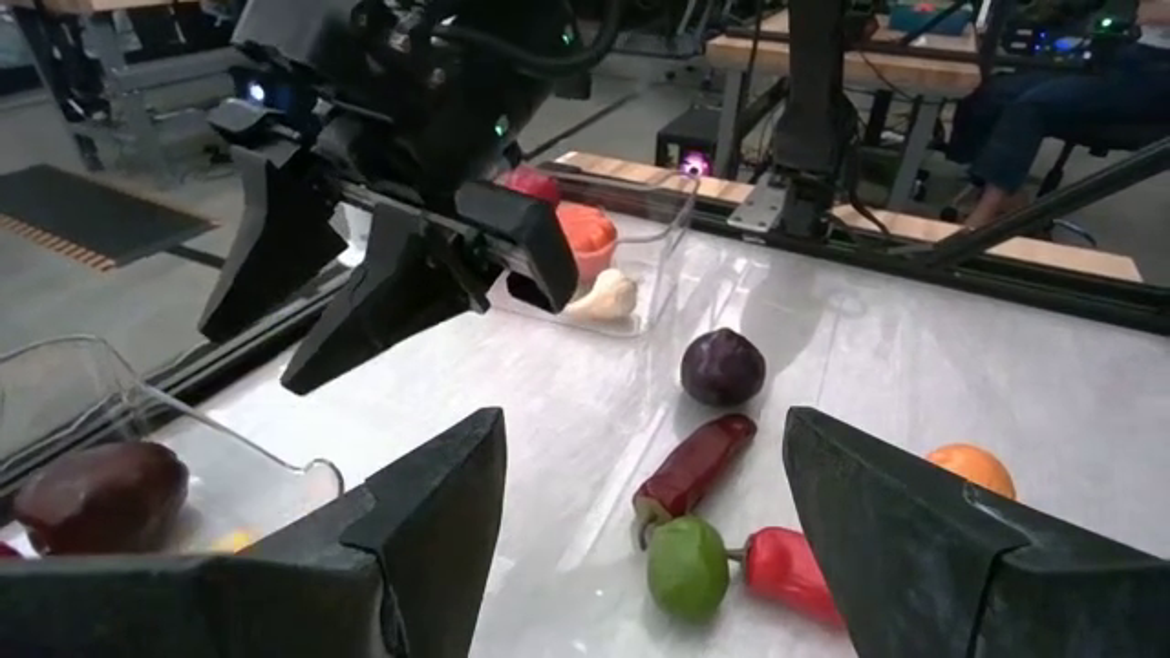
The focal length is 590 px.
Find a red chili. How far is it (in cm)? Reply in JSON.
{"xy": [684, 477], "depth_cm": 37.4}
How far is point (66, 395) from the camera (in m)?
0.372
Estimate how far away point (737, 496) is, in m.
0.406
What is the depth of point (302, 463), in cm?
42.5
